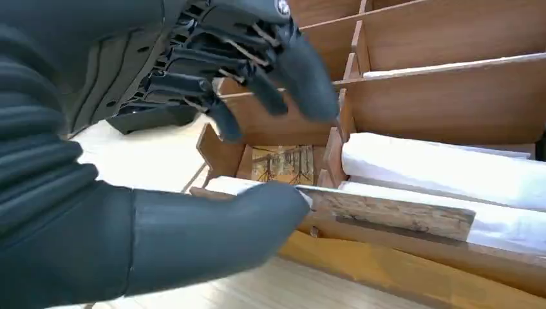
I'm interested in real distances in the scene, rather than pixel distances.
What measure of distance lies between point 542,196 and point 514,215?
14 millimetres

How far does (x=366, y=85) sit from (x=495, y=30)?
7.3 centimetres

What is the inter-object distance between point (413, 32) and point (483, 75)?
0.049 metres

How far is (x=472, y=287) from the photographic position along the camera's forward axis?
121 mm

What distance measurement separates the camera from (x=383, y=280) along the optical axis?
0.156 metres

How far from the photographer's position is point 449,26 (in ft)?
0.504

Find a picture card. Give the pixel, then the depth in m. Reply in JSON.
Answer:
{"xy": [281, 164], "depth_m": 0.213}

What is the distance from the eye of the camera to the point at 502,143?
0.502ft

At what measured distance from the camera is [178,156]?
0.364 metres

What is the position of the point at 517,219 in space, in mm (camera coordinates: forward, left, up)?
(117, -104, -27)

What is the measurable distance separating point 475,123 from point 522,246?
0.067m

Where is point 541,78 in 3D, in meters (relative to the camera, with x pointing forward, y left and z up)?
(0.125, -0.121, 0.035)

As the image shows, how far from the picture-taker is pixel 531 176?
0.122 meters

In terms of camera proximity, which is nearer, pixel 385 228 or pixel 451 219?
pixel 451 219

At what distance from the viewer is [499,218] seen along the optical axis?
0.394 ft

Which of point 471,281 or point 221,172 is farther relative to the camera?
point 221,172

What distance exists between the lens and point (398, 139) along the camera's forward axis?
158 millimetres

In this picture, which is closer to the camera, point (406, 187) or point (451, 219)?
point (451, 219)
